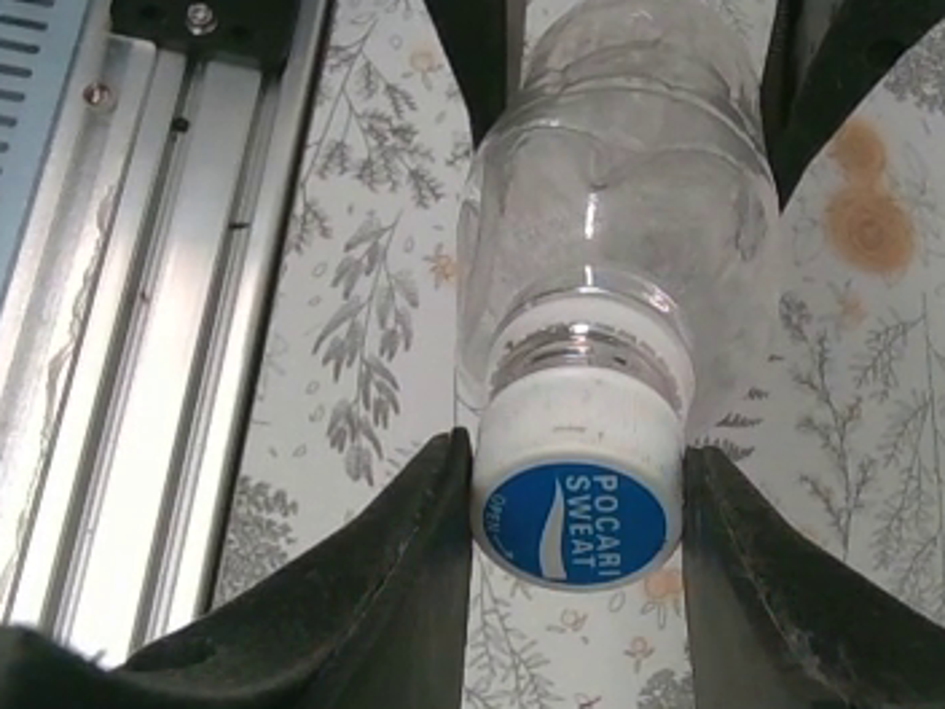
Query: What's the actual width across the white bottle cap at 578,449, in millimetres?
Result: About 27 millimeters.
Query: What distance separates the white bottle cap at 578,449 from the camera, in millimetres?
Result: About 133 millimeters.
